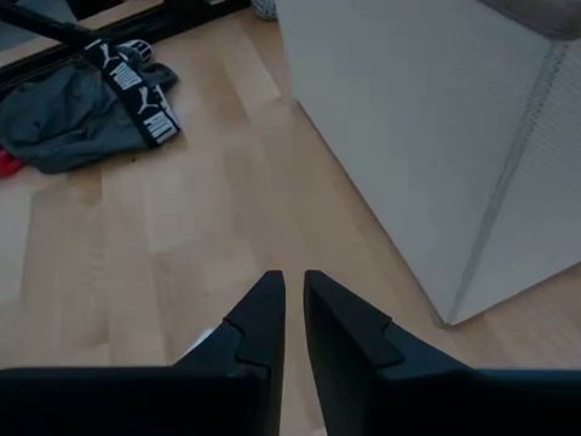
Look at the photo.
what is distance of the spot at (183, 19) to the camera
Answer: Around 57.8 centimetres
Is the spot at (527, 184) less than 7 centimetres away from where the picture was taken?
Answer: No
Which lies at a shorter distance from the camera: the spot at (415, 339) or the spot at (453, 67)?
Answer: The spot at (415, 339)
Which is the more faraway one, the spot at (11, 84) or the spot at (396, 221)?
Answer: The spot at (11, 84)
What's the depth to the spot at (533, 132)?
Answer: Around 13.2 centimetres
